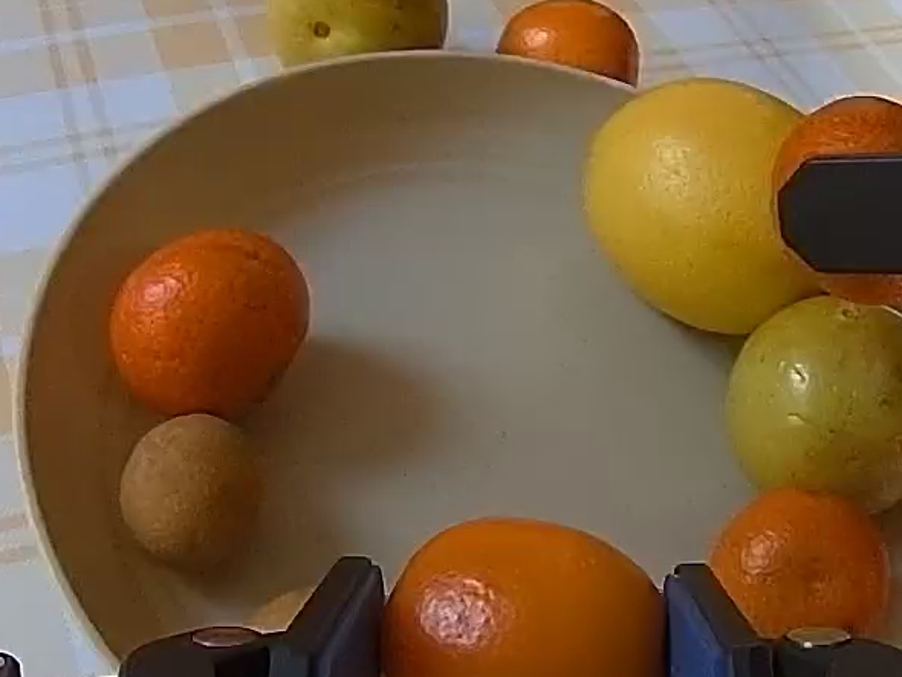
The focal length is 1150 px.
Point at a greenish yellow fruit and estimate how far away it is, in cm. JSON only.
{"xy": [837, 402], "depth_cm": 21.6}
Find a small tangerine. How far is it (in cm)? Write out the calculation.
Position in the image: (567, 40)
Edge pixels: (509, 18), (637, 48)
Size in the image = sqrt((637 - 509)^2 + (48 - 18)^2) = 131 px
True size ≈ 3.5 cm
Depth = focal length * true size / size in the image = 1150 * 3.5 / 131 = 30.7 cm
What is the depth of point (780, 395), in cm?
22.2
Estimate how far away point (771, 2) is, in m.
0.381
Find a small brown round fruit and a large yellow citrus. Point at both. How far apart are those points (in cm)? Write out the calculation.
Small brown round fruit: pixel (185, 491), depth ≈ 19.0 cm
Large yellow citrus: pixel (681, 210), depth ≈ 23.7 cm
Offset across the image ≈ 10.5 cm
Depth offset = 23.7 - 19.0 = 4.7 cm
Distance = sqrt(offset across the image^2 + depth offset^2) = sqrt(10.5^2 + 4.7^2) = 11.5 cm
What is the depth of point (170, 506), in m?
0.189
